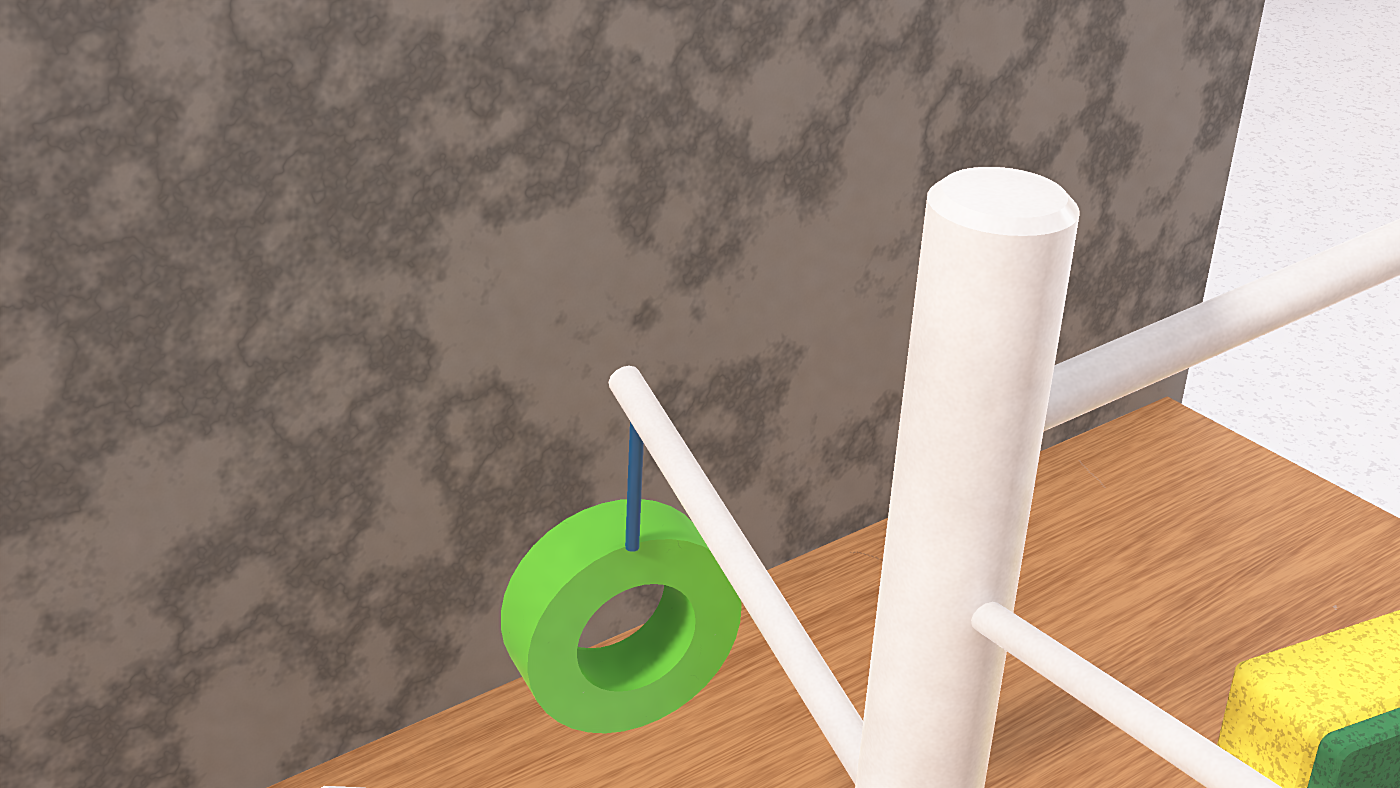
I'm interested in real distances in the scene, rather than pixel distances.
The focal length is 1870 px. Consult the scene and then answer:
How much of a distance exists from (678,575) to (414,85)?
14.9 centimetres

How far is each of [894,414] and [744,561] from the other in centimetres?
31.0

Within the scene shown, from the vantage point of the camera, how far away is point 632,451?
434 mm

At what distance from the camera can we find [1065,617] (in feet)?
2.187

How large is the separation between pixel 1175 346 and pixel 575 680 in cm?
20.2

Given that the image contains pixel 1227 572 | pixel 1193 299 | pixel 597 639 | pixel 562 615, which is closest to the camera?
pixel 562 615

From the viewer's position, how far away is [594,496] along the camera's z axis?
607 mm

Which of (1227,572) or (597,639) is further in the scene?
(1227,572)

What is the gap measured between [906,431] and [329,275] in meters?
0.247

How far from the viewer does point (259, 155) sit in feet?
1.558

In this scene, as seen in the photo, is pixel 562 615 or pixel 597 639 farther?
pixel 597 639

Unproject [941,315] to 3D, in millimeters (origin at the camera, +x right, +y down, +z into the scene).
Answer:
(37, -12, 285)

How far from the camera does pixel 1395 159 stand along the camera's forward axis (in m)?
2.895

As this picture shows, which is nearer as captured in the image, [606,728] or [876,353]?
[606,728]

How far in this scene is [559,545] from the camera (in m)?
0.455

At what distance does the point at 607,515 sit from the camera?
459mm

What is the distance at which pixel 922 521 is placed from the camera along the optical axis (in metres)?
0.302

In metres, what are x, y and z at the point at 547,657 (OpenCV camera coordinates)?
(-0.037, 0.064, 0.454)

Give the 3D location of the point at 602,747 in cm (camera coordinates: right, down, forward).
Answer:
(-3.1, 11.2, 59.3)

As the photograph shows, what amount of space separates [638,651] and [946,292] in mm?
223

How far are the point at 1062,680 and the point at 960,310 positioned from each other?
0.059 meters

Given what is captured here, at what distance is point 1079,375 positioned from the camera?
306 mm

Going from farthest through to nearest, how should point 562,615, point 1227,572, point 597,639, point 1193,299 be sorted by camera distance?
1. point 1193,299
2. point 1227,572
3. point 597,639
4. point 562,615
